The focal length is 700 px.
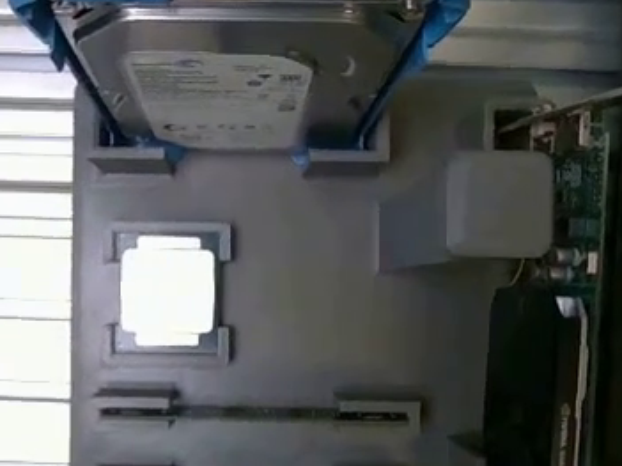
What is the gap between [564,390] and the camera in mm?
262

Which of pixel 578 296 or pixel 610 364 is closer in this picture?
pixel 578 296

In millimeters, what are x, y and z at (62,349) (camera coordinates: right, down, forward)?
(-119, 56, 321)

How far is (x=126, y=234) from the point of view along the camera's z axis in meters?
0.313

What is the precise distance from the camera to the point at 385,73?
23.3 centimetres

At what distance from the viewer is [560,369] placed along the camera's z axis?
263 mm

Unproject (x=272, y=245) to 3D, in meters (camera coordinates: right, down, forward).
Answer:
(-0.019, 0.006, 0.328)

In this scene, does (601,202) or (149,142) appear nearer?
(601,202)

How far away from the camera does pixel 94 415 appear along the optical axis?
12.01 inches

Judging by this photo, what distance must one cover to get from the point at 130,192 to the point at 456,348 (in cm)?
16.9

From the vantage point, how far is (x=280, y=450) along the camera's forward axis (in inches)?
12.57

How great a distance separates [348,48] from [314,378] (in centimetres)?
16.6

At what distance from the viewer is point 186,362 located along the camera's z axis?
0.309 meters

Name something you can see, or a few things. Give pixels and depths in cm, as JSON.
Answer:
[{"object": "grey holder tray", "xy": [433, 316], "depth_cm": 33.2}, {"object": "silver processor chip", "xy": [169, 295], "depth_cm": 30.8}]

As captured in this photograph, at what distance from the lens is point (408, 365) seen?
0.329m

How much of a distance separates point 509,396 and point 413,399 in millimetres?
51

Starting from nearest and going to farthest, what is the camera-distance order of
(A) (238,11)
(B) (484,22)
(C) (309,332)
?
1. (A) (238,11)
2. (C) (309,332)
3. (B) (484,22)

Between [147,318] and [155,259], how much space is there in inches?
1.04
